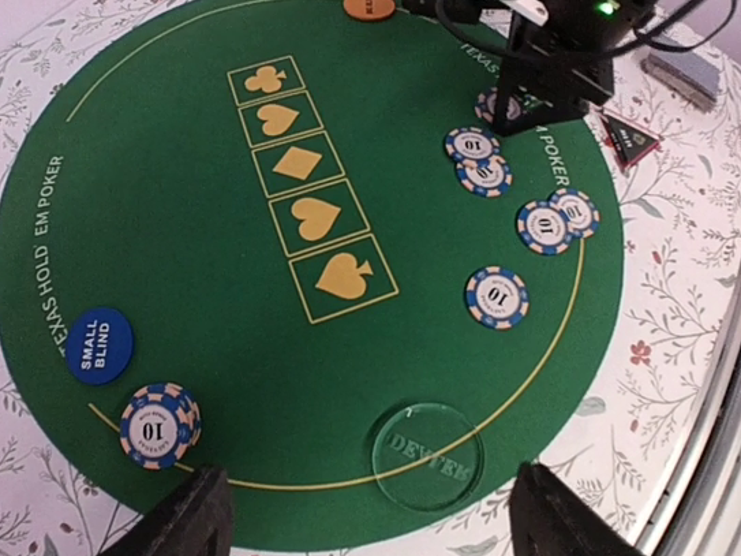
**Question:** If the picture were reflected across its vertical centre line, is the blue button @ (98, 347) then to the left or right of the chip @ (497, 294)?
**Answer:** Right

**Question:** To get the chip @ (497, 294) more centred, should the arm rotate the camera a bit right?
**Answer:** Yes

